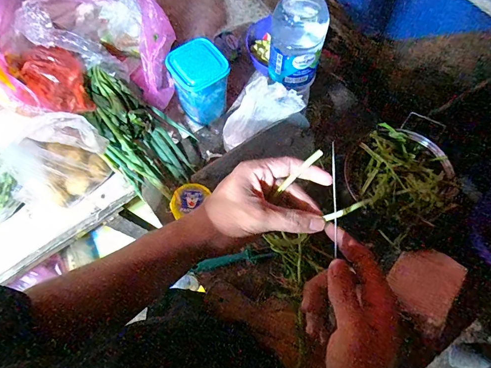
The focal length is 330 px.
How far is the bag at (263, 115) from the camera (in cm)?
55.3
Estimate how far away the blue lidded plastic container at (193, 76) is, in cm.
66.9
